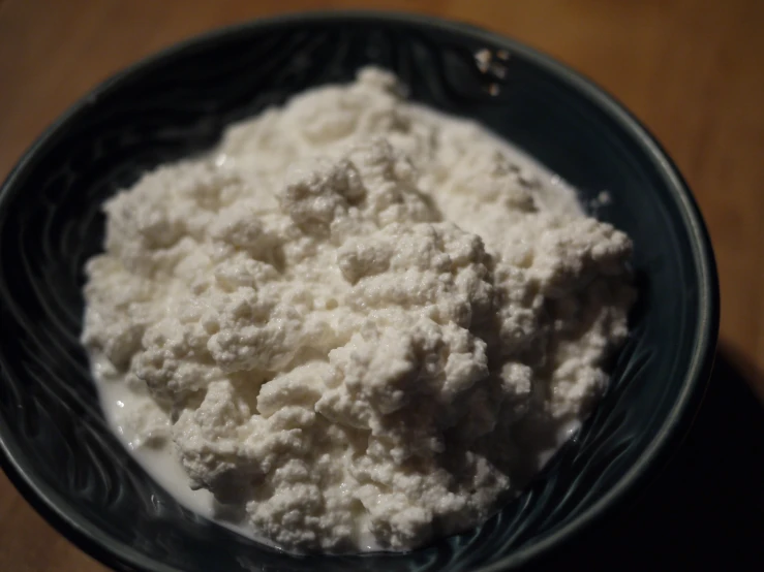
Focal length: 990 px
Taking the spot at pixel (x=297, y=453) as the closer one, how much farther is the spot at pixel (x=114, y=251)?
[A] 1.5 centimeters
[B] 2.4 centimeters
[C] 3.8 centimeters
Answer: C
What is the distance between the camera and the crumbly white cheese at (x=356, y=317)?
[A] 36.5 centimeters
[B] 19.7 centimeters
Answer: B
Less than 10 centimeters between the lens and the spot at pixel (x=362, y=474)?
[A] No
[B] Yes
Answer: A
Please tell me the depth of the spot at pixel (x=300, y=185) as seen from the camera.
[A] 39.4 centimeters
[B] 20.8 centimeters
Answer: B
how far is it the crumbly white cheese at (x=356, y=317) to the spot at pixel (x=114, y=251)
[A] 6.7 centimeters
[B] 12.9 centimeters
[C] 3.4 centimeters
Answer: A
